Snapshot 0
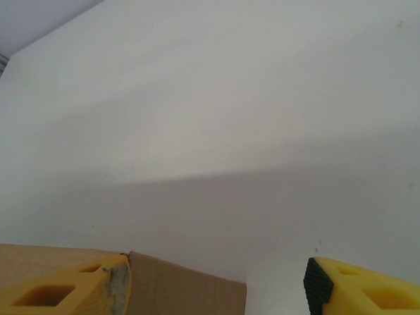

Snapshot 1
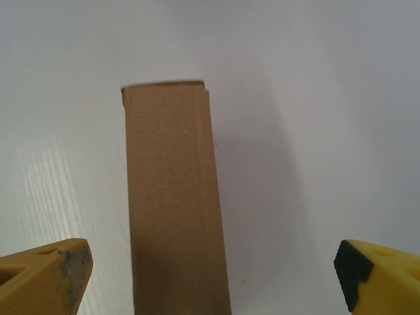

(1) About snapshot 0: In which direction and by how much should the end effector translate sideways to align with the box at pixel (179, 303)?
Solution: Left: 0.017 meters.
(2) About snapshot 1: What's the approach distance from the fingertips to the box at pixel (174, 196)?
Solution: 0.019 meters.
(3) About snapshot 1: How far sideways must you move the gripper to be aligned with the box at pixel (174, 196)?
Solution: Left: 0.016 meters.
